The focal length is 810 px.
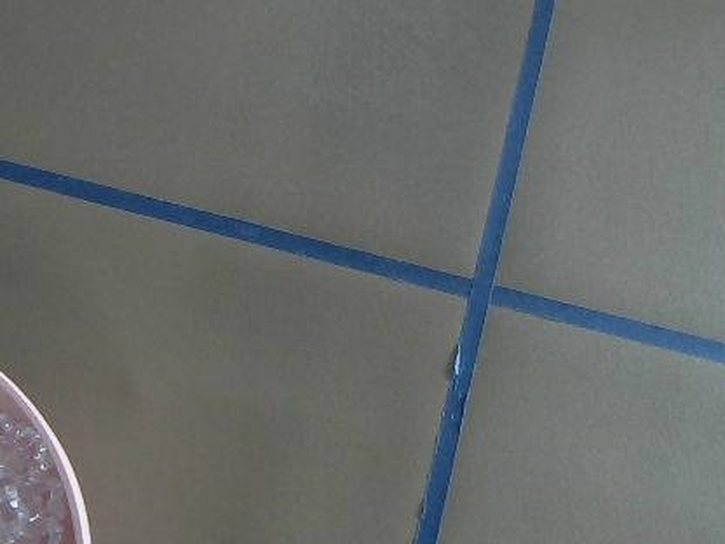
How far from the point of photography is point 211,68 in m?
0.426

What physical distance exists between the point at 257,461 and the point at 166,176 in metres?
0.152

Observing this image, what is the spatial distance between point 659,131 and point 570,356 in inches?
5.19

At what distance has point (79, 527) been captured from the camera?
0.287 metres

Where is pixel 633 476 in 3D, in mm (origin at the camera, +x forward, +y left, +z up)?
(403, -131, -99)

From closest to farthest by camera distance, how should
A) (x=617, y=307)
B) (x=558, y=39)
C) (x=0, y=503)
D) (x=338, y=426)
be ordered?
(x=0, y=503) → (x=338, y=426) → (x=617, y=307) → (x=558, y=39)

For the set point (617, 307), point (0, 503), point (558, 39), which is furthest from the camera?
point (558, 39)

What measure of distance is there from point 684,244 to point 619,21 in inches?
5.03

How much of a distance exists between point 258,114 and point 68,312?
0.465ft

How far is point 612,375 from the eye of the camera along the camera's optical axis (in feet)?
1.352

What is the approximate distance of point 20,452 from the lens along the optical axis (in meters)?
0.336

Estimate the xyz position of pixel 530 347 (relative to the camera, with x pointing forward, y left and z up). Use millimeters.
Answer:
(411, -83, -38)

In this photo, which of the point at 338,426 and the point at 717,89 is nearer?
the point at 338,426

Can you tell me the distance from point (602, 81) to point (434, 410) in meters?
0.199

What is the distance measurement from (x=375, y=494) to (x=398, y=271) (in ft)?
0.363

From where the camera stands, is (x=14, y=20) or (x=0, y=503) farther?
(x=14, y=20)

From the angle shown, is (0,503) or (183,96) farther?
(183,96)

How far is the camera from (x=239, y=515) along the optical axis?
380 mm

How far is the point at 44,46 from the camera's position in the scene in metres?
0.419

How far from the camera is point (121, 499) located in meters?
0.375

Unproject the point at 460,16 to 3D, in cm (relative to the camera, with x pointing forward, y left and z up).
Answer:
(44.6, -5.3, 13.9)

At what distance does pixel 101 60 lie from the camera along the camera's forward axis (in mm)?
421

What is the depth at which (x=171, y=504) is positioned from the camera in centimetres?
37.7
